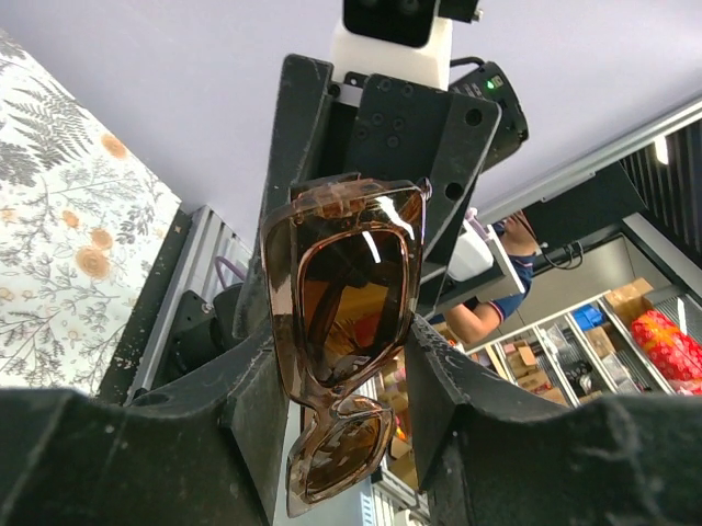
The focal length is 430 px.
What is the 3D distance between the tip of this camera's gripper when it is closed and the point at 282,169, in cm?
7.2

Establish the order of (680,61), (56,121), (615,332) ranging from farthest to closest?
(615,332), (680,61), (56,121)

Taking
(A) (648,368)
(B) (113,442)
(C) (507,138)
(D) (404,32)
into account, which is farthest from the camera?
(A) (648,368)

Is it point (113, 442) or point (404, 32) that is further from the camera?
point (404, 32)

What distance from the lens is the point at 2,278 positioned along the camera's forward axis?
0.383 metres

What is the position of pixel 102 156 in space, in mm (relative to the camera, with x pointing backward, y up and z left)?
(-579, 152, 342)

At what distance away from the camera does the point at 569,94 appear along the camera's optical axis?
64.6 centimetres

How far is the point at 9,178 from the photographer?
438 millimetres

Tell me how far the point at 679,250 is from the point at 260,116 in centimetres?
432.2

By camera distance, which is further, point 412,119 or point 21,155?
point 21,155

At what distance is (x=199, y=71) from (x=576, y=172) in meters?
0.625

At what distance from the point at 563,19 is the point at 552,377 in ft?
11.461

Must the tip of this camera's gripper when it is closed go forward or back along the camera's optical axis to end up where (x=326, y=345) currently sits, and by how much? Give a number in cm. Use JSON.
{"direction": "back", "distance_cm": 3.4}

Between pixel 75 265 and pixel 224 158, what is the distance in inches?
12.38

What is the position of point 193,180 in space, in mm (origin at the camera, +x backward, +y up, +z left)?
(-720, 147, 268)

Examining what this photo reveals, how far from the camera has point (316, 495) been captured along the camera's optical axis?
0.144 m

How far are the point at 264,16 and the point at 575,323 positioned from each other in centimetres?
377.6

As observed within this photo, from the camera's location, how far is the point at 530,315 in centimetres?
400.1

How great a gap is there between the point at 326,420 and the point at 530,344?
4.059m

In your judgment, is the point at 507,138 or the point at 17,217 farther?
the point at 17,217

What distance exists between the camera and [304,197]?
0.102m

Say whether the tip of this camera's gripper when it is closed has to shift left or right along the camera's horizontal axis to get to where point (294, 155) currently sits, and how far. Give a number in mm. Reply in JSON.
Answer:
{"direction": "left", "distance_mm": 22}

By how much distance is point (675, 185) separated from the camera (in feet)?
11.148

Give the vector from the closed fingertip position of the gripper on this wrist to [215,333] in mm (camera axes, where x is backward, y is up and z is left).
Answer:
(-357, -60, 161)

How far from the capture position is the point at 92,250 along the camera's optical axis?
1.602ft

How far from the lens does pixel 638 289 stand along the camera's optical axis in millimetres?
3539

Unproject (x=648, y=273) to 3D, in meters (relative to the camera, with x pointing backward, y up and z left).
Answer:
(-3.761, -0.057, -2.632)
